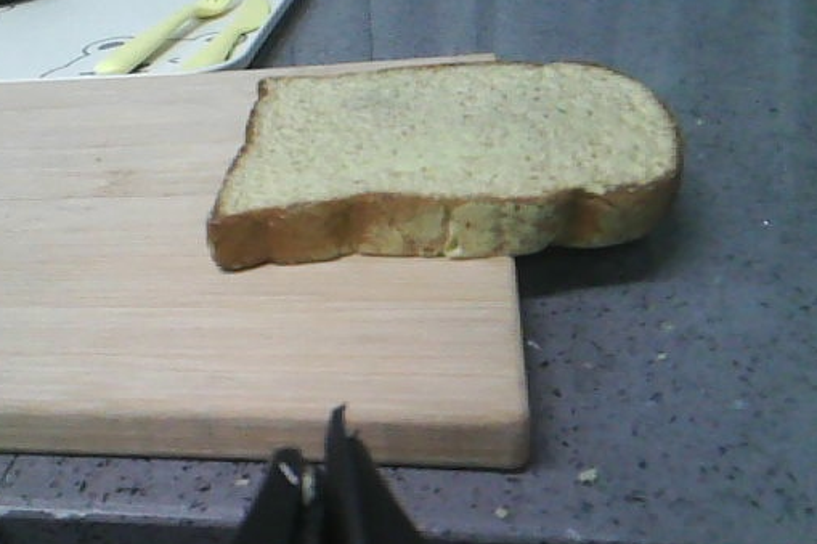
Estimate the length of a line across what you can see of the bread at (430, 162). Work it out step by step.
Physical size ≈ 13.8 cm
Endpoints: (228, 173), (680, 149)
Size in the image = √((680 - 228)² + (173 - 149)²) = 453 px
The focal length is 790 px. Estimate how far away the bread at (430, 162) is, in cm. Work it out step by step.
Depth = focal length · physical size / size in the image = 790 · 13.8 / 453 = 24.1 cm
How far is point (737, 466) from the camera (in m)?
0.177
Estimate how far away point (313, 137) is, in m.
0.270
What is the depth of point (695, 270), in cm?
24.1
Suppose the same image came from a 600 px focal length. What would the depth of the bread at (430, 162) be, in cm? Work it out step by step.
Depth = focal length · physical size / size in the image = 600 · 13.8 / 453 = 18.3 cm
